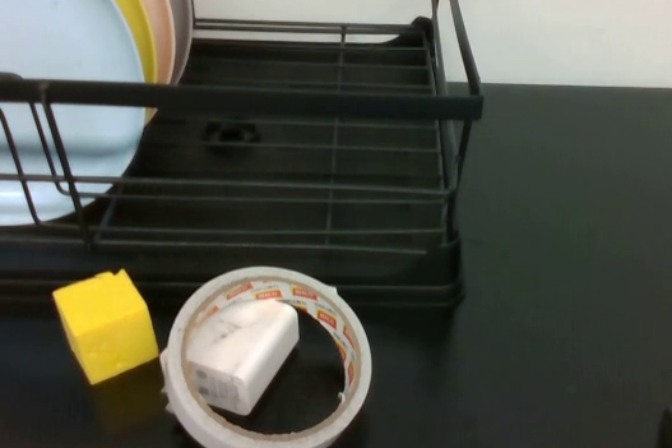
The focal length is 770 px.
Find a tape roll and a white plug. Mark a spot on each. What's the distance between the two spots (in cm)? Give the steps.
Tape roll: at (274, 446), depth: about 33.5 cm
White plug: at (236, 355), depth: about 36.6 cm
Gap in the image plane: about 4.2 cm
Depth gap = 36.6 - 33.5 = 3.1 cm
Total distance = sqrt(gap in the image plane^2 + depth gap^2) = sqrt(4.2^2 + 3.1^2) = 5.2 cm
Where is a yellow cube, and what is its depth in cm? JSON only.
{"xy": [107, 323], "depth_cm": 37.2}
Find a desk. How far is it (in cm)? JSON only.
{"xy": [613, 290], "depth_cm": 47.0}
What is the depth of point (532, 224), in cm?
51.2
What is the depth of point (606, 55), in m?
0.674
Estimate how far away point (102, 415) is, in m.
0.372
